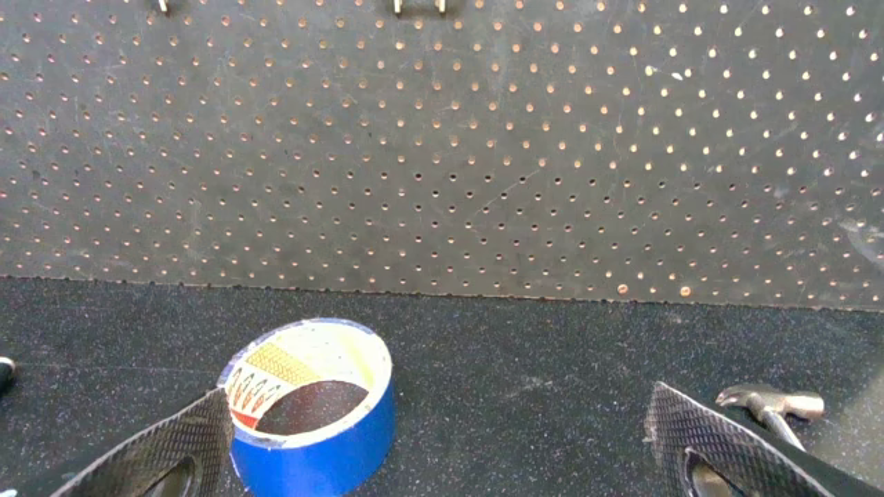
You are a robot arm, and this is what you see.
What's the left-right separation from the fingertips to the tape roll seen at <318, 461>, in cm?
5.9cm to the left, approximately.
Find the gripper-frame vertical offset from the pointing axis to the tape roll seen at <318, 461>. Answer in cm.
It's 11.4cm down in the gripper's frame.
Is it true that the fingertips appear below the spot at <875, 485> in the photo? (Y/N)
N.
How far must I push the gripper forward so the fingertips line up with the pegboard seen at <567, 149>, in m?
0.243m from the fingertips.
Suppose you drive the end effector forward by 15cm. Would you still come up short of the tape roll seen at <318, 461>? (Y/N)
N.
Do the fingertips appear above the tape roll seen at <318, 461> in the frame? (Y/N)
Y.
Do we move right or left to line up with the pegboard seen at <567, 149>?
My answer: right.
